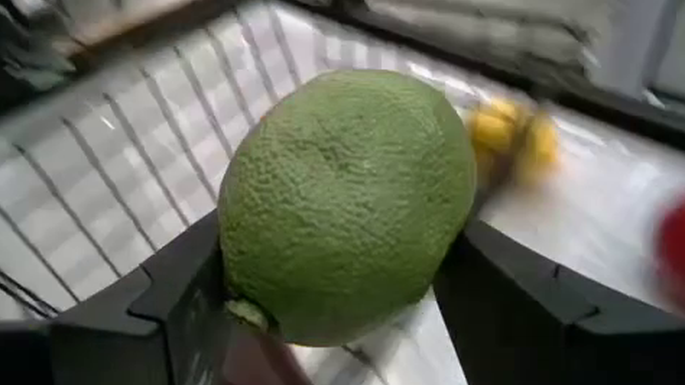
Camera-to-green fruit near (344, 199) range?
Looking through the camera, the green fruit near (344, 199) is about 8.5 cm away.
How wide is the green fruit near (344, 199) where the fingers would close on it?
A gripper closing on the green fruit near (344, 199) needs an opening of about 4.5 cm.
